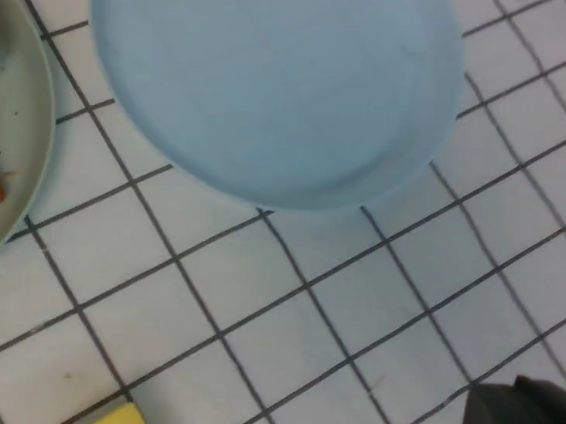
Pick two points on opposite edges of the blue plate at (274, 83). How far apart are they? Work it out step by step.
Actual size ≈ 17.7 cm
Edge pixels: (112, 93), (462, 93)
Size in pixels = 462 - 112 = 350 px
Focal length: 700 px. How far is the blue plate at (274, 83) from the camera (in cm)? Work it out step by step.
Depth = focal length * actual size / size in pixels = 700 * 17.7 / 350 = 35.4 cm
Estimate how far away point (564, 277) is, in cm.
36.3
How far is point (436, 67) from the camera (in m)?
0.367
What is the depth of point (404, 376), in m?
0.327
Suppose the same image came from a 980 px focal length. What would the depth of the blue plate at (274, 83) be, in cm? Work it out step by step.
Depth = focal length * actual size / size in pixels = 980 * 17.7 / 350 = 49.6 cm
